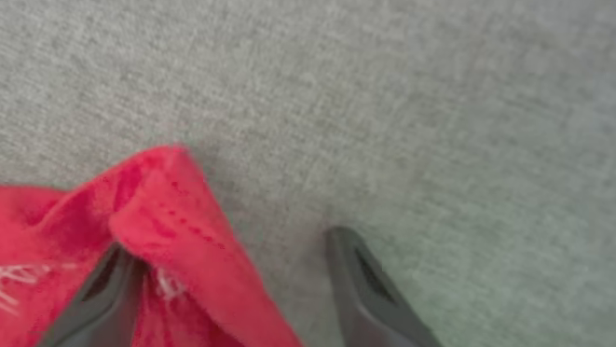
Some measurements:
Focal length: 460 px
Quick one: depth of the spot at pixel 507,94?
101 millimeters
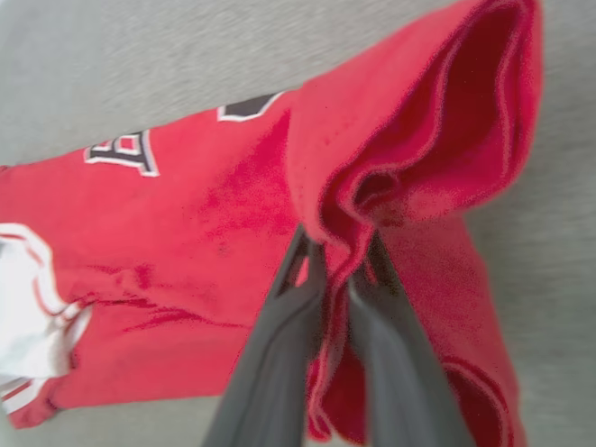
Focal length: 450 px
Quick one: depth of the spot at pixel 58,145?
323 millimeters
